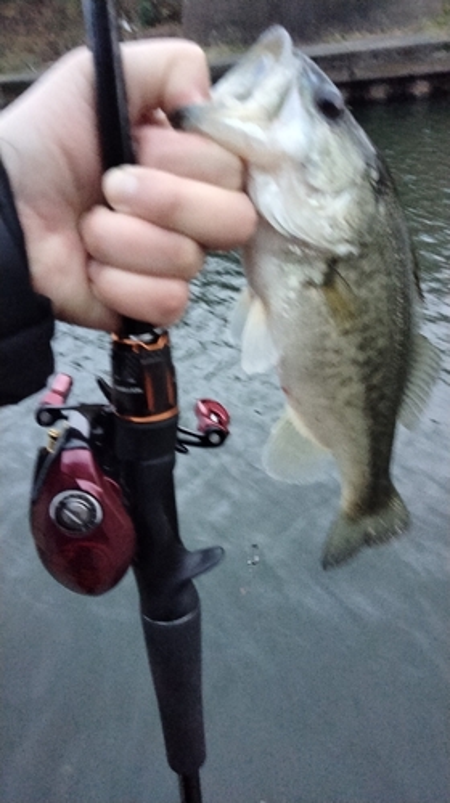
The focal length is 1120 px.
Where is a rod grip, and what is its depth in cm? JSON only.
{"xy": [179, 688], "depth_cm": 42.3}
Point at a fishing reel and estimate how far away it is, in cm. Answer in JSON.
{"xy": [92, 487], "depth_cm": 37.9}
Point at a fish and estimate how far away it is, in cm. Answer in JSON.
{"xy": [322, 286], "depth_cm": 36.6}
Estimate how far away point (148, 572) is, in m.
0.398
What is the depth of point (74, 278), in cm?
35.9
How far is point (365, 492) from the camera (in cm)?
43.5
